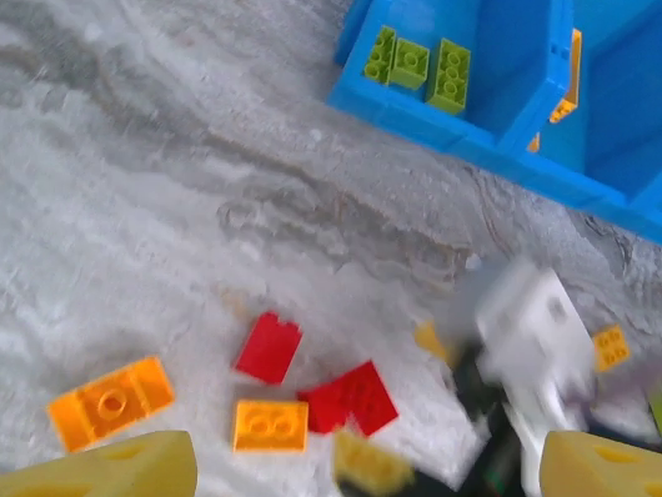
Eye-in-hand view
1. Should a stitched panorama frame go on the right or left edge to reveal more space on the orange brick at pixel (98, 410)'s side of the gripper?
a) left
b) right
a
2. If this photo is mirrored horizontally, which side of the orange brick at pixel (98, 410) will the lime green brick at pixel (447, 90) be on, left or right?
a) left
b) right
a
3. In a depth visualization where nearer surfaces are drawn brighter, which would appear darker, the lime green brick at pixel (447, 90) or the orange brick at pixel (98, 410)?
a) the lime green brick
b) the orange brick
a
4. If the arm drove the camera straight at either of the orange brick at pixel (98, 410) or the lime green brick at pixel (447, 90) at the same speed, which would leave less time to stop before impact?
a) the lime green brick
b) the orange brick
b
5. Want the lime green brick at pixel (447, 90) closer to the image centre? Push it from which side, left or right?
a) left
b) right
b
